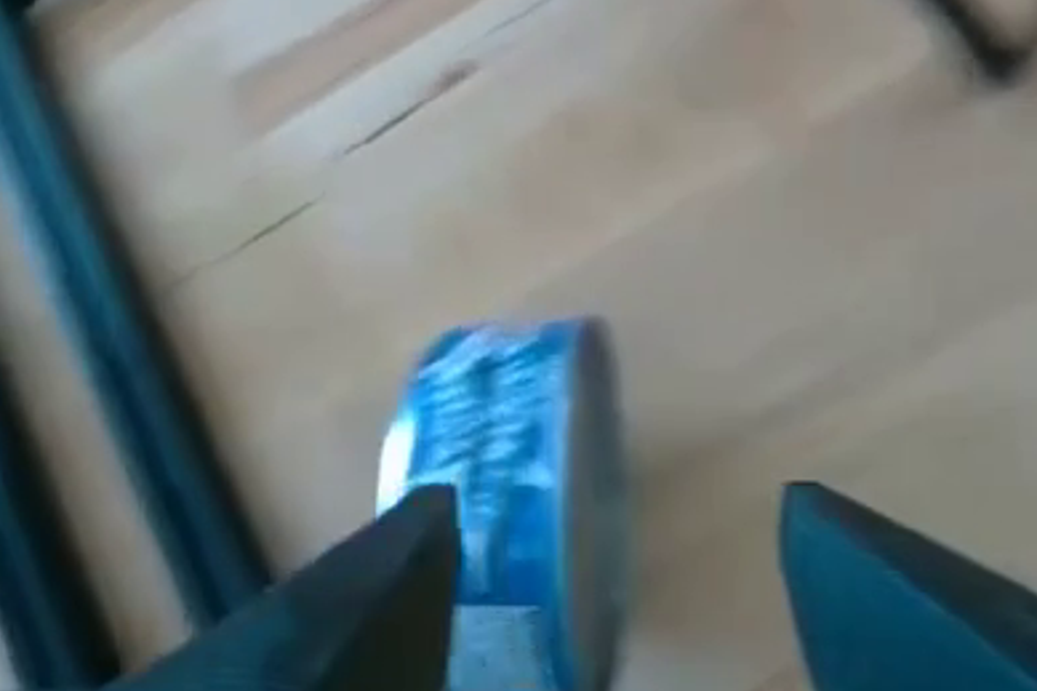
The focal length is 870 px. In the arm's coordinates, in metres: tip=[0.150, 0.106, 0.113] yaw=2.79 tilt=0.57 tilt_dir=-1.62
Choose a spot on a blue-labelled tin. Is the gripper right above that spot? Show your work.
Blue-labelled tin: at (502, 433)
Where the gripper would land: (682, 537)
Gap right in the picture ≈ -0.024 m
Gap up in the picture ≈ 0.016 m
Picture right, in the arm's axes = (cos(yaw), sin(yaw)) = (cos(2.79), sin(2.79)) = (-0.939, 0.344)
Picture up, in the arm's axes = (-sin(yaw), cos(yaw)) = (-0.344, -0.939)
Move = gap right * picture right + gap up * picture up = -0.024 * (-0.939, 0.344) + 0.016 * (-0.344, -0.939) = (0.017, -0.023) m
New position = tip + move = (0.150, 0.106) + (0.017, -0.023) = (0.167, 0.083) m
Distance to move = sqrt(0.017^2 + (-0.023)^2) = 0.029 m
Lined up (within 0.02 m)? 0.029 >= 0.02, so no
